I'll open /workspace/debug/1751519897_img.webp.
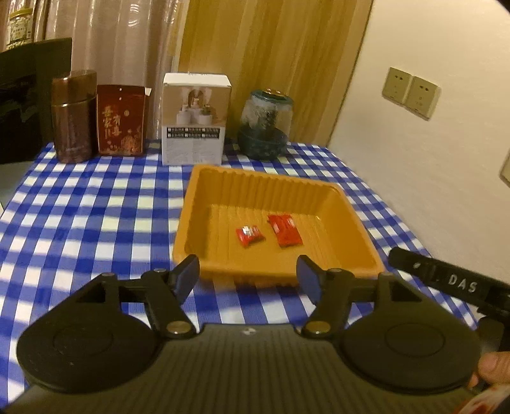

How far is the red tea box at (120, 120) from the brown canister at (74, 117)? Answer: roughly 105 millimetres
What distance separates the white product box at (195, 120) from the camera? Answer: roughly 444 millimetres
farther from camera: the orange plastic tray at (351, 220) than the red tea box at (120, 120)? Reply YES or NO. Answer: NO
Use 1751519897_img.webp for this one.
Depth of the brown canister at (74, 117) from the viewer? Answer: roughly 362 millimetres
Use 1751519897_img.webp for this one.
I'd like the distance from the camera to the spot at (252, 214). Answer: roughly 416 millimetres
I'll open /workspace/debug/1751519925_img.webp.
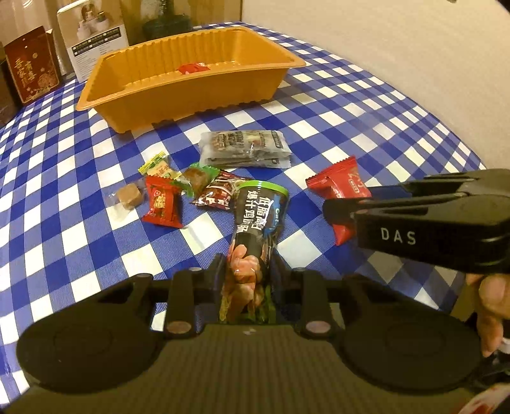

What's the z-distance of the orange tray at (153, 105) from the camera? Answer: roughly 237 millimetres
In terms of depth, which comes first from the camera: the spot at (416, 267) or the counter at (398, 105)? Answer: the spot at (416, 267)
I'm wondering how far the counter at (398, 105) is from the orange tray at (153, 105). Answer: roughly 395 millimetres
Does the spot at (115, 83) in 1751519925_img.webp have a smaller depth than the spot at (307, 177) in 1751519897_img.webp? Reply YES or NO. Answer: YES
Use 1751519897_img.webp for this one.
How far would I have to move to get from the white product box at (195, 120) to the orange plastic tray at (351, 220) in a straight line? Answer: roughly 344 millimetres
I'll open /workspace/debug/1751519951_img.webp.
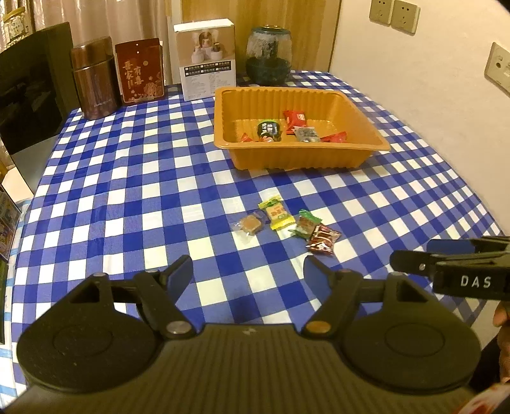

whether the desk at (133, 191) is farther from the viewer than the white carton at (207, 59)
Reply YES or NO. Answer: NO
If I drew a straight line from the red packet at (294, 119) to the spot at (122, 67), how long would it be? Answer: roughly 410 millimetres
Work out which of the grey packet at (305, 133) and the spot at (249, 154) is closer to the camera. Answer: the spot at (249, 154)
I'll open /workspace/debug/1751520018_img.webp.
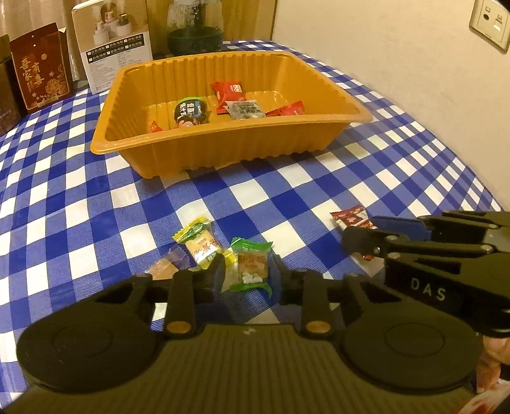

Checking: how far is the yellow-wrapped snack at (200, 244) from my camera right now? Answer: roughly 174 millimetres
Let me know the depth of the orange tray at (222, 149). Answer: roughly 214 millimetres
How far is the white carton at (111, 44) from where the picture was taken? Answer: roughly 297 millimetres
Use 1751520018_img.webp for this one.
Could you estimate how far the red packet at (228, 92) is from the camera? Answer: roughly 297 millimetres
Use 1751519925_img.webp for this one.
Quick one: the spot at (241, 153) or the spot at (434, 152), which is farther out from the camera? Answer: the spot at (434, 152)
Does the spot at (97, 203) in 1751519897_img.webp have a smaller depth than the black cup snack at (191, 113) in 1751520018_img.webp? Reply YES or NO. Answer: NO
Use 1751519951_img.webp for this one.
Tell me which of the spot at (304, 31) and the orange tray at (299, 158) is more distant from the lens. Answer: the spot at (304, 31)
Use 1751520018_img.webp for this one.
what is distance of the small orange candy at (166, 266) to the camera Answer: roughly 161 millimetres
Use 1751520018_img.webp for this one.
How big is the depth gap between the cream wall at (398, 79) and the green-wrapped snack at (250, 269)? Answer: roughly 213 millimetres
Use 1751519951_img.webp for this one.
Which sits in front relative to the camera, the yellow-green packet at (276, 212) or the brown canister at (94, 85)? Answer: the yellow-green packet
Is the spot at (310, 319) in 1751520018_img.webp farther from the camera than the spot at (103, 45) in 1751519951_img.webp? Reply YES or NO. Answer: NO
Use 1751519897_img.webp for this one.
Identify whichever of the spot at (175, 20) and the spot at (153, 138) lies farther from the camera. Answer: the spot at (175, 20)
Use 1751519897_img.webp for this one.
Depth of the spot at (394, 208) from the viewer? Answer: roughly 525 millimetres
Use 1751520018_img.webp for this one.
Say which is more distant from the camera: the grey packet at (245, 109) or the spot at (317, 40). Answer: the spot at (317, 40)
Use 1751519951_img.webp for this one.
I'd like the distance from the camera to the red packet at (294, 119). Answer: roughly 431 millimetres
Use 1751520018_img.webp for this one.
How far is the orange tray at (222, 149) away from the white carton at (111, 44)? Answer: roughly 327 millimetres
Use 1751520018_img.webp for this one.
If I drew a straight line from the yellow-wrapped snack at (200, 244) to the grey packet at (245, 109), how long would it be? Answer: roughly 173 millimetres
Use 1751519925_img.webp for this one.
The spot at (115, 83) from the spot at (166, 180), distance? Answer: roughly 252 millimetres
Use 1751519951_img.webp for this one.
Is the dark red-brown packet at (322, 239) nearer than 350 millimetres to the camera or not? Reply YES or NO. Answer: YES
